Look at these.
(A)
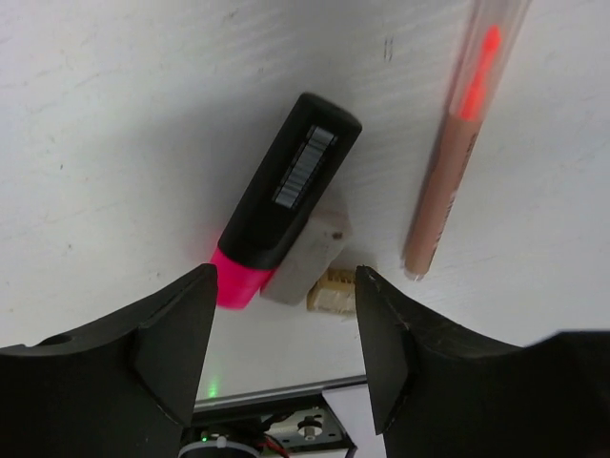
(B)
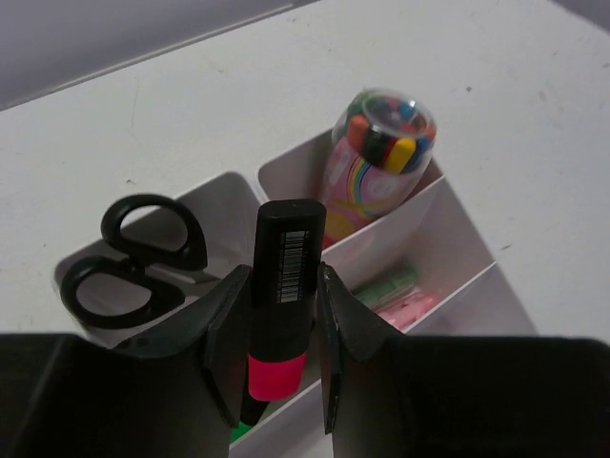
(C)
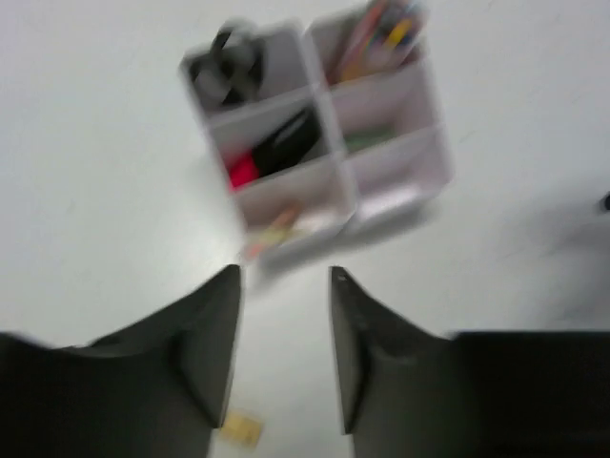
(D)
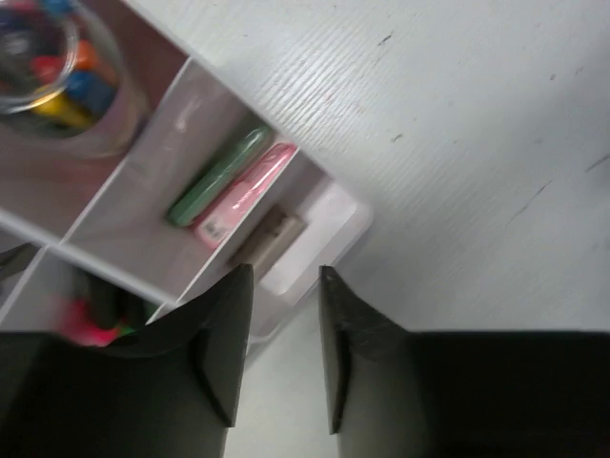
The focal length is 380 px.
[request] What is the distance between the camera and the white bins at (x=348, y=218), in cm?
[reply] 25
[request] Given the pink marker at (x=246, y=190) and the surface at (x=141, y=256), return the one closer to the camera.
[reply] surface at (x=141, y=256)
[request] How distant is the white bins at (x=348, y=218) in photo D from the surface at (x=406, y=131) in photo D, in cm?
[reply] 7
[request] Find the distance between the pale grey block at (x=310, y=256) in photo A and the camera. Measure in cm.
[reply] 16
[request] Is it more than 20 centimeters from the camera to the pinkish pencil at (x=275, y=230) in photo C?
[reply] yes
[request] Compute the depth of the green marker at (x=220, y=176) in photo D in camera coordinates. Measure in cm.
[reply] 23
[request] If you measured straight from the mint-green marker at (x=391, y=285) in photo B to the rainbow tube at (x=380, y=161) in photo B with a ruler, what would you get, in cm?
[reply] 13
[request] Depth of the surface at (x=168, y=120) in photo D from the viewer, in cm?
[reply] 15
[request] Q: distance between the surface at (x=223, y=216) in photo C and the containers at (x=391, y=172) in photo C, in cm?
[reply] 18
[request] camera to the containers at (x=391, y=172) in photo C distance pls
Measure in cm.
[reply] 39
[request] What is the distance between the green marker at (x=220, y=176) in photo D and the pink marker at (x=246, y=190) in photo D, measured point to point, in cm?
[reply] 2
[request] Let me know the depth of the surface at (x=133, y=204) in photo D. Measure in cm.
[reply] 18
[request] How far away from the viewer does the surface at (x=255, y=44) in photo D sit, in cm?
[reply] 24
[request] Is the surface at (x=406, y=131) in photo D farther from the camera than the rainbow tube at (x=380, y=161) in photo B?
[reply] yes
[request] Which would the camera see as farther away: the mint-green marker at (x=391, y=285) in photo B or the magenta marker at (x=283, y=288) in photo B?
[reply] mint-green marker
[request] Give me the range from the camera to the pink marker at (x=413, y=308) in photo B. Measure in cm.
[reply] 27
